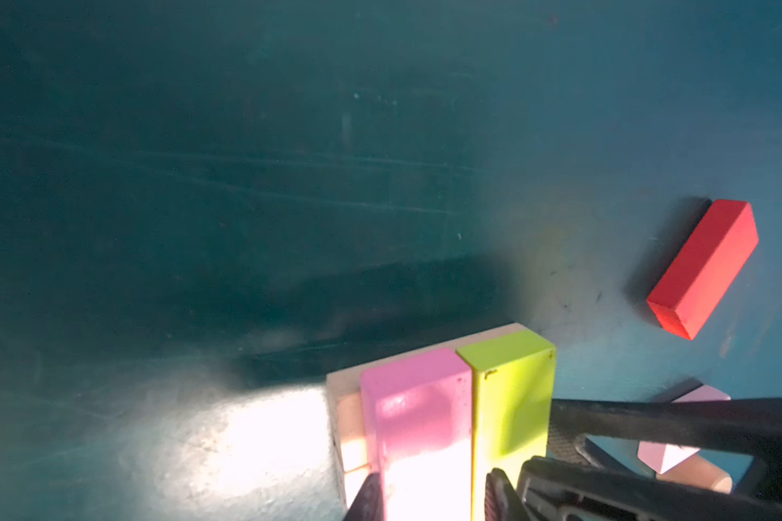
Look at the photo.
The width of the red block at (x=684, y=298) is 0.031 m.
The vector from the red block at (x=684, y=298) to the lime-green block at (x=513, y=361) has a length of 0.111 m.
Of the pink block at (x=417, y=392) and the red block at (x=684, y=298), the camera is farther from the red block.
